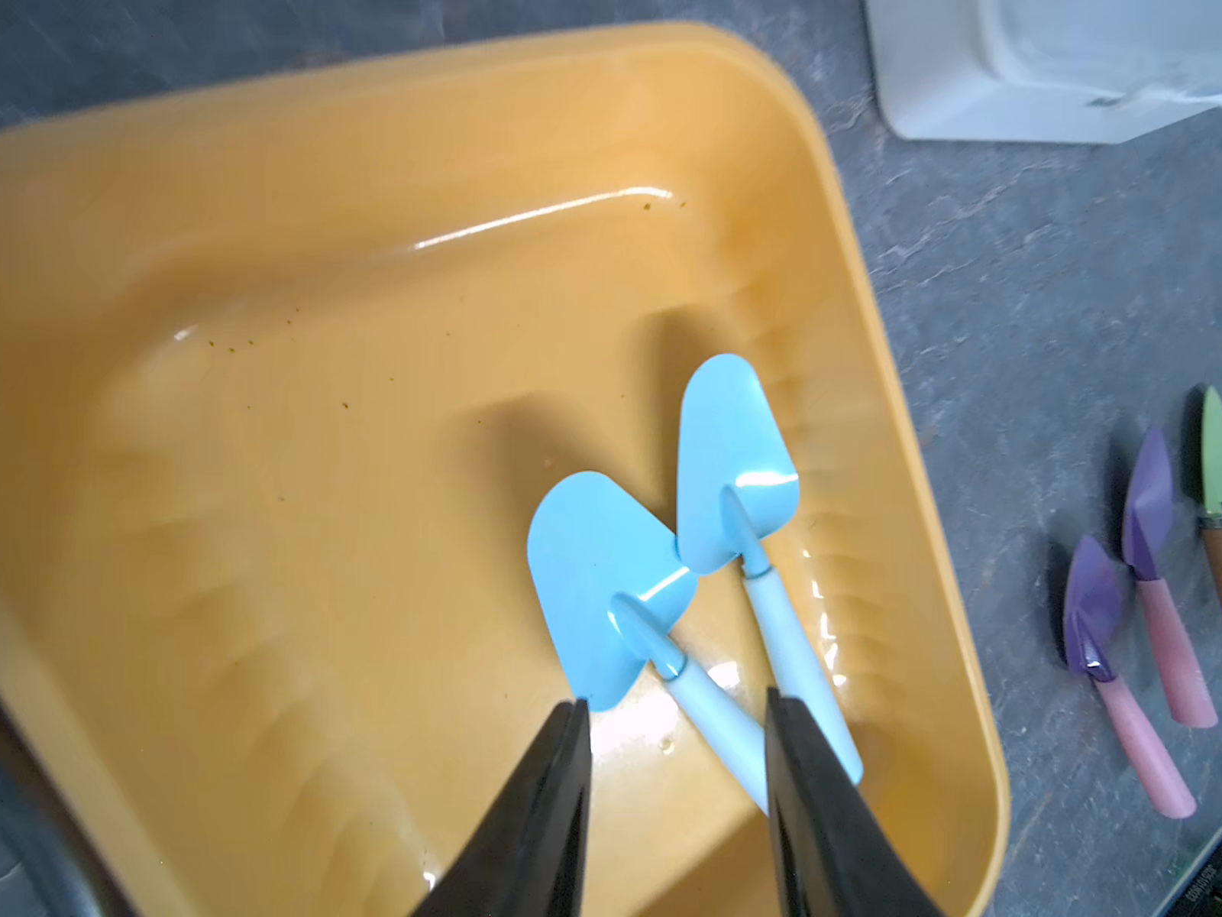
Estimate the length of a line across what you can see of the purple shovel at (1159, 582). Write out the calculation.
Real span ≈ 19.1 cm
Opposite edges: (1137, 460), (1186, 725)
Span in pixels = √((1186 - 1137)² + (725 - 460)²) = 269 px
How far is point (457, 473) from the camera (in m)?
0.20
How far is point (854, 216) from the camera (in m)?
0.28
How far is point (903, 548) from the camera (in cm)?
22.2
